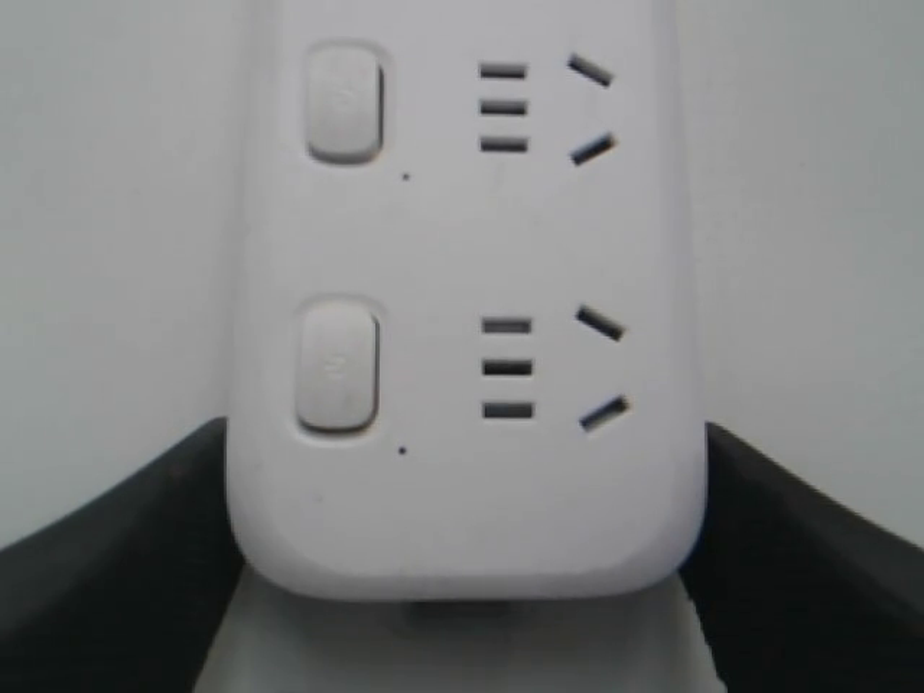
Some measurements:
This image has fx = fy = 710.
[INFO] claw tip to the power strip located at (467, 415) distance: 0.032m
